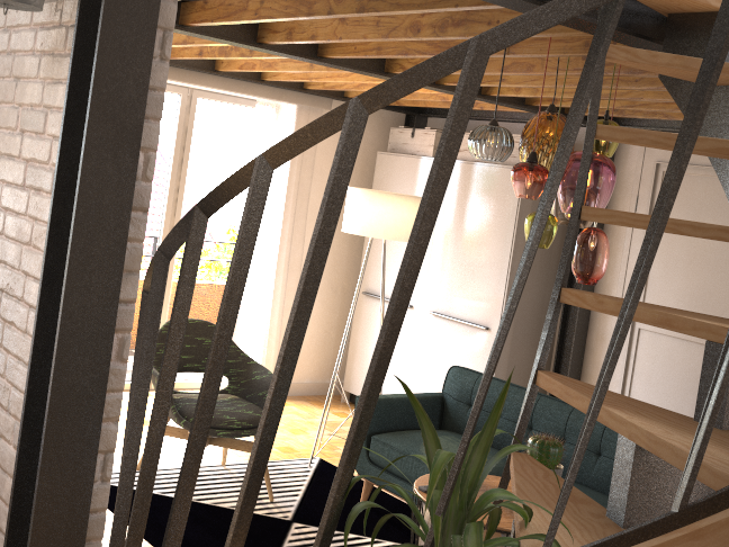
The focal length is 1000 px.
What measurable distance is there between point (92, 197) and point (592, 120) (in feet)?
4.62

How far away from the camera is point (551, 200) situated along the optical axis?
1.78 m

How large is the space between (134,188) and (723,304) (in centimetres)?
488

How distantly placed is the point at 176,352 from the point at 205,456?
3.87 m

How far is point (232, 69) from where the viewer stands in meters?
6.68

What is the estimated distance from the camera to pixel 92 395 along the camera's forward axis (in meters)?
2.17

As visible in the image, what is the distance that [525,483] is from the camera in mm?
2490

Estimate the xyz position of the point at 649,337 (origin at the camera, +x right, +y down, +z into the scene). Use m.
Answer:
(1.82, 0.40, 6.59)

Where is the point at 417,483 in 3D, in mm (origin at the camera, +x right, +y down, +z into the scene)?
(209, 834, 4087)

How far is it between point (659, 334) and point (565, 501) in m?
4.97

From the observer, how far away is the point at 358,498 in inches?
225

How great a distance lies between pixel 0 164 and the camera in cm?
268

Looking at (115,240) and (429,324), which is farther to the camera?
(429,324)

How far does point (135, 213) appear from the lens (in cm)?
228

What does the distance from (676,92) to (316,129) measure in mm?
1647

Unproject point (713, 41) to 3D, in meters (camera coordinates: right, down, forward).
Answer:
(0.61, -0.41, 1.76)

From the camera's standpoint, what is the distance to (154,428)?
232cm

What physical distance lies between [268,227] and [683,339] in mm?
2973

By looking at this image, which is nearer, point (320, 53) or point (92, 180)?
point (92, 180)

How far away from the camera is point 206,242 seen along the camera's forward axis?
24.5ft

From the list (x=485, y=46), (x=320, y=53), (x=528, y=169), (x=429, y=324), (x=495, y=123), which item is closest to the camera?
(x=485, y=46)

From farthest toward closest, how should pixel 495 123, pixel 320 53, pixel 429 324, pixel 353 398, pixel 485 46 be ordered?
pixel 353 398 > pixel 429 324 > pixel 320 53 > pixel 495 123 > pixel 485 46

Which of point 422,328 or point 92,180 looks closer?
point 92,180
